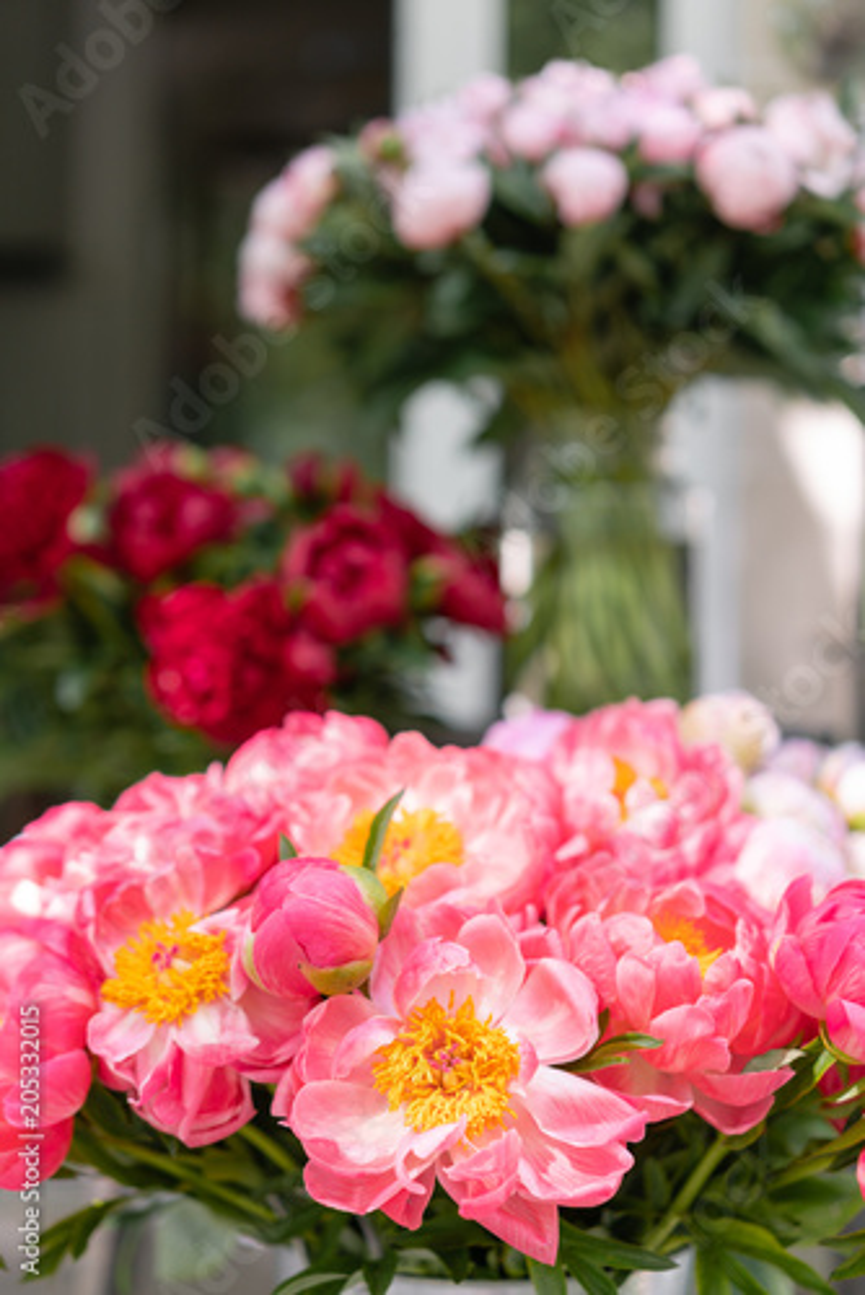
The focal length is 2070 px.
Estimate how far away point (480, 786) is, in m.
0.948
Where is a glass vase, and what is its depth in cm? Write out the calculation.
Pixel: (599, 589)
Edge pixels: (591, 477), (607, 703)
Size in pixels = sqrt((607 - 591)^2 + (703 - 477)^2) = 227 px
Physical size: about 22.5 cm
Distance from the camera = focal length * physical size / size in pixels = 2070 * 22.5 / 227 = 205.2 cm
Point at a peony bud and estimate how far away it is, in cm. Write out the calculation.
Pixel: (314, 928)
Edge pixels: (255, 980), (371, 874)
Size in pixels = sqrt((371 - 255)^2 + (980 - 874)^2) = 157 px
Physical size: about 6.3 cm
Distance from the camera = focal length * physical size / size in pixels = 2070 * 6.3 / 157 = 83.1 cm
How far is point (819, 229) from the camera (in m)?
1.923
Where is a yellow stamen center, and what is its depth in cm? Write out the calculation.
Pixel: (449, 1070)
Edge pixels: (376, 1060), (514, 1078)
Size in pixels = sqrt((514 - 376)^2 + (1078 - 1060)^2) = 139 px
Physical size: about 5.5 cm
Distance from the camera = focal length * physical size / size in pixels = 2070 * 5.5 / 139 = 81.9 cm
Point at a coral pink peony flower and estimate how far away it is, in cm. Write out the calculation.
Pixel: (462, 1091)
Edge pixels: (299, 1068), (640, 1117)
Size in pixels = sqrt((640 - 299)^2 + (1117 - 1068)^2) = 345 px
Physical size: about 13.8 cm
Distance from the camera = focal length * physical size / size in pixels = 2070 * 13.8 / 345 = 82.8 cm
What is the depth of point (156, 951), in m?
0.879
